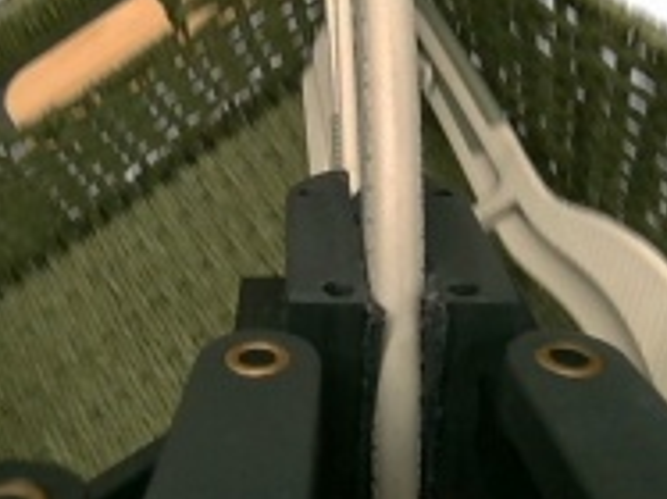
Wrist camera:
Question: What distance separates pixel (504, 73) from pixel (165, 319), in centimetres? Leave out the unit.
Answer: 16.9

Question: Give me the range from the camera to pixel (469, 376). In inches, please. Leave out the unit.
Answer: 3.3

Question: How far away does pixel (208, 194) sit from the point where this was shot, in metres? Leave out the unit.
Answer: 0.351

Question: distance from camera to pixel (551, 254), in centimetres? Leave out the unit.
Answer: 23.7

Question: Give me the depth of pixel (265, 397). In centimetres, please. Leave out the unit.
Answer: 6.9

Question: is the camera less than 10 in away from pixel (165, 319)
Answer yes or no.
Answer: No

